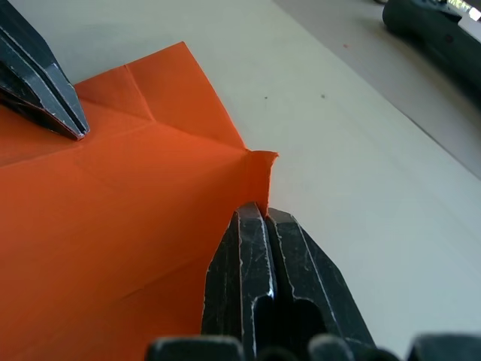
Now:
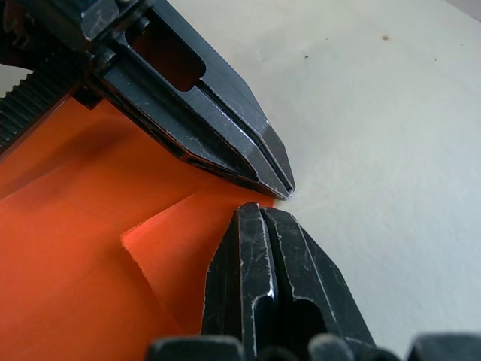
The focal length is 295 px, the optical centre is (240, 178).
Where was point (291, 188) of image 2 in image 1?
moved
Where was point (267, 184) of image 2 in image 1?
moved
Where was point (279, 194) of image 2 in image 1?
moved
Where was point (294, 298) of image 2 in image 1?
on the gripper
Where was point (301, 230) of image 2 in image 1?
on the gripper
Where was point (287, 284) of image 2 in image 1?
on the gripper
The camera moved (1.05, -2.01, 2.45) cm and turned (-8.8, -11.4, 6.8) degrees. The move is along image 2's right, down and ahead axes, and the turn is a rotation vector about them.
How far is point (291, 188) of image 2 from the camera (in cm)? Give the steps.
Match in image 1: it moved, so can't triangulate
Depth ≈ 10.9 cm
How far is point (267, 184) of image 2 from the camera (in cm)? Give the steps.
Match in image 1: it moved, so can't triangulate
Depth ≈ 10.0 cm
